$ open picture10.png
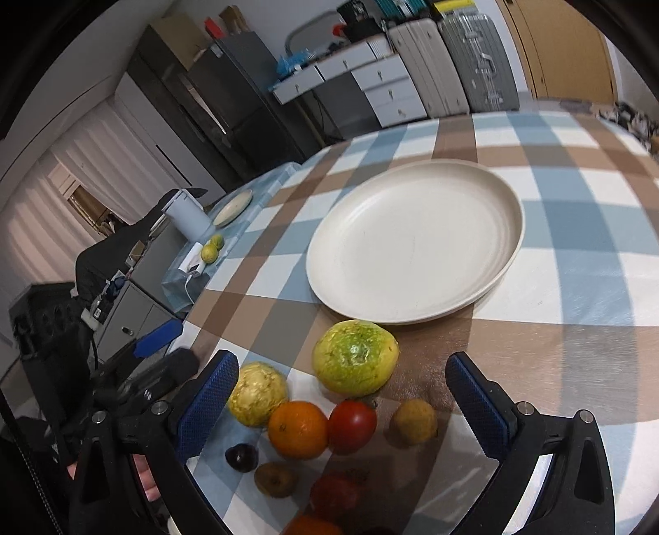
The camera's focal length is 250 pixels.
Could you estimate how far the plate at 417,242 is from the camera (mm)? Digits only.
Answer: 215
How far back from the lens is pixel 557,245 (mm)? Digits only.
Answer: 143
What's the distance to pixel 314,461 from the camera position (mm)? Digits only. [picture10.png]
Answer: 141
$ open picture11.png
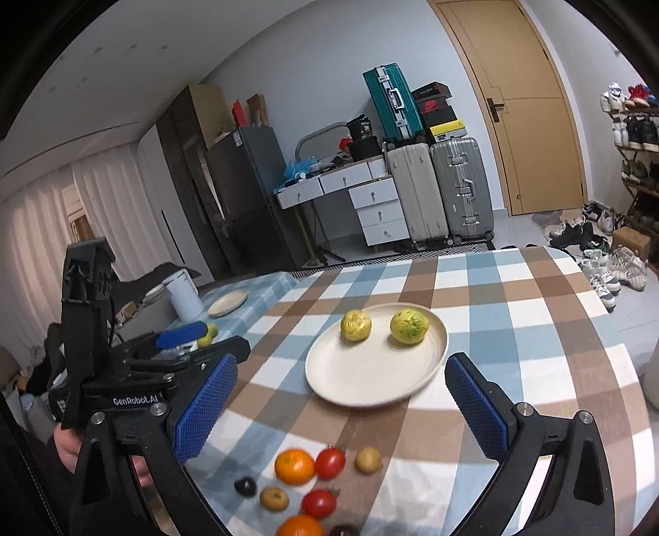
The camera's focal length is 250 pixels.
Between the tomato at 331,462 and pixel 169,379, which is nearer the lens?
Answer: pixel 169,379
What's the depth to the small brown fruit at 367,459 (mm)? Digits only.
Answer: 190
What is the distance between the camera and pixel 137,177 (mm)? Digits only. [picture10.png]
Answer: 2250
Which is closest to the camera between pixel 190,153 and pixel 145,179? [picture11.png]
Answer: pixel 190,153
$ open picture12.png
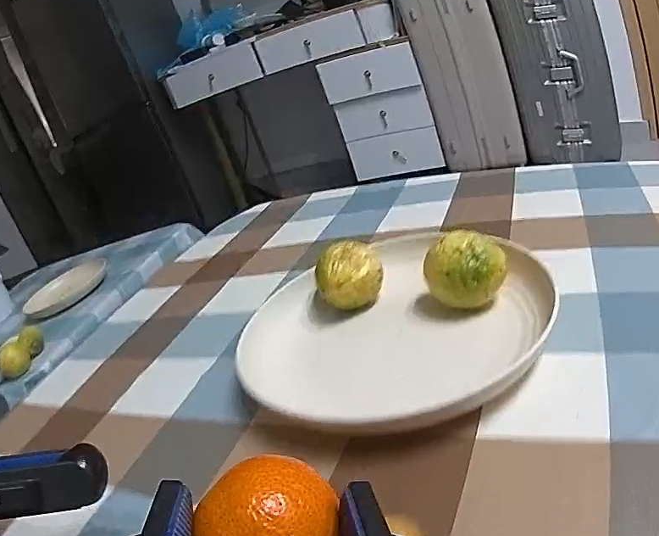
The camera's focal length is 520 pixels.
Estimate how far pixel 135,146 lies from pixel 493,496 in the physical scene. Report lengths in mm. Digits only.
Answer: 2240
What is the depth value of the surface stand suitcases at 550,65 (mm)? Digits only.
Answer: 1509
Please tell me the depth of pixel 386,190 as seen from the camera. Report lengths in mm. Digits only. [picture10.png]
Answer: 269
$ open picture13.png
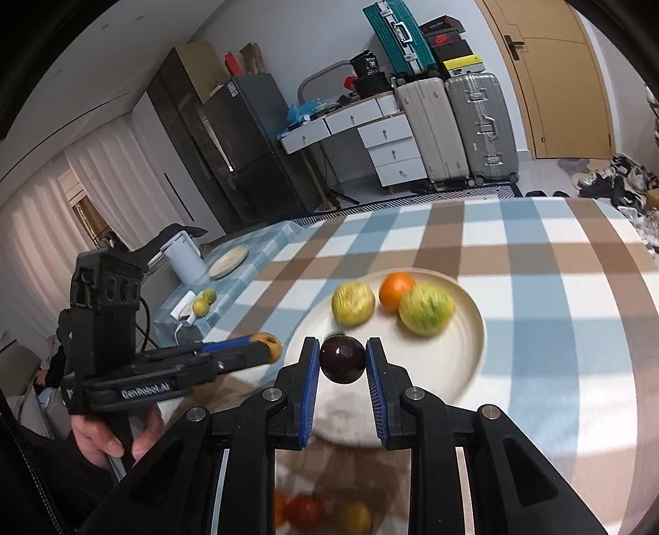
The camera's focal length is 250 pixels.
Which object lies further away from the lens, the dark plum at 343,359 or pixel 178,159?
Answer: pixel 178,159
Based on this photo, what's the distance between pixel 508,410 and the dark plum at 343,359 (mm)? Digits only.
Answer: 143
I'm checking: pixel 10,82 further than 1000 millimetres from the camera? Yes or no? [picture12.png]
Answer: yes
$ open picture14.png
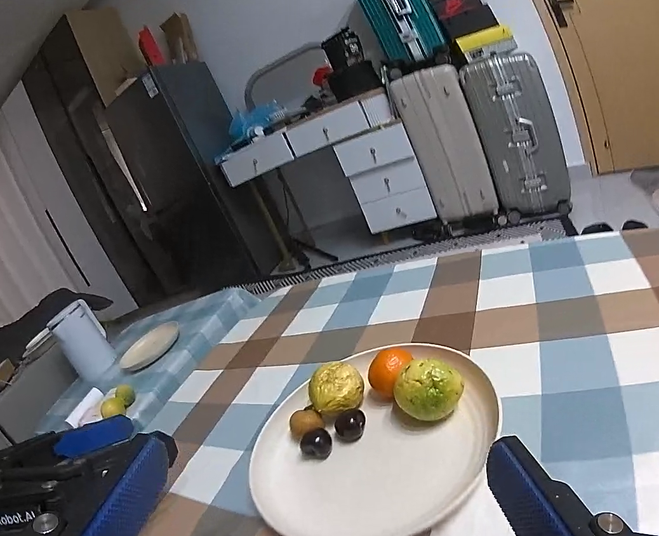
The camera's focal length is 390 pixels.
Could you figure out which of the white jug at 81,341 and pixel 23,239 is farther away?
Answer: pixel 23,239
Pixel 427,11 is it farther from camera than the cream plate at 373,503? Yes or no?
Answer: yes
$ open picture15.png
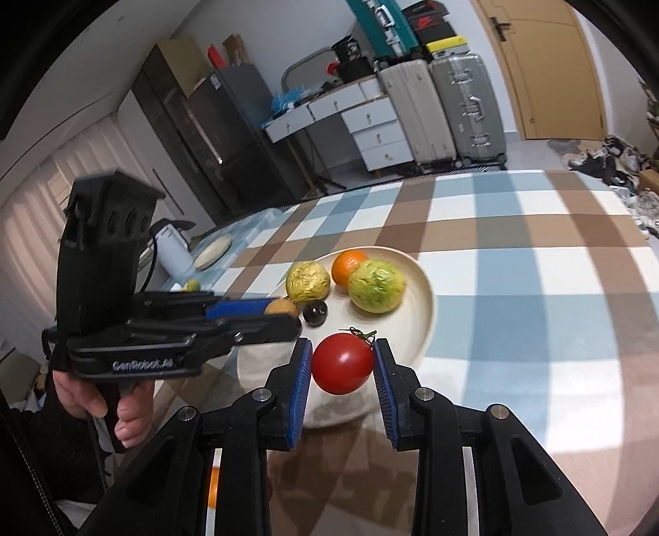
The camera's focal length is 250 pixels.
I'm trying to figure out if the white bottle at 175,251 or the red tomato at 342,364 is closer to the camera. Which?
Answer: red tomato
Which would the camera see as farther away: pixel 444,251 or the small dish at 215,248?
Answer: small dish at 215,248
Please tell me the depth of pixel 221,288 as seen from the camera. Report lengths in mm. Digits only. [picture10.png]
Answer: 358
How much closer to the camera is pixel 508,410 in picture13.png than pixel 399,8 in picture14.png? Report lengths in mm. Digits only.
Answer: 1260
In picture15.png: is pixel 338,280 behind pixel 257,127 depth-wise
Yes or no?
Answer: no
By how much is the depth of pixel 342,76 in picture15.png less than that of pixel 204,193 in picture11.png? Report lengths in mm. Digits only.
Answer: 1069
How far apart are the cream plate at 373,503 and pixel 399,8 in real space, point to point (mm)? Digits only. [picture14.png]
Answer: 1772
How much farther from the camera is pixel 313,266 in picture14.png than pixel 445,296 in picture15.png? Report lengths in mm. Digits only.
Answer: 1953
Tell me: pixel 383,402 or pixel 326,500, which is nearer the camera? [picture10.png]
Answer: pixel 326,500
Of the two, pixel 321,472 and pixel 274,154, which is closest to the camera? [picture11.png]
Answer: pixel 321,472
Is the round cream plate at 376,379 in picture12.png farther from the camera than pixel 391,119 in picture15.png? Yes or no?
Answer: no
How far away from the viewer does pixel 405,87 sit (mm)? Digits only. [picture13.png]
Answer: 1154
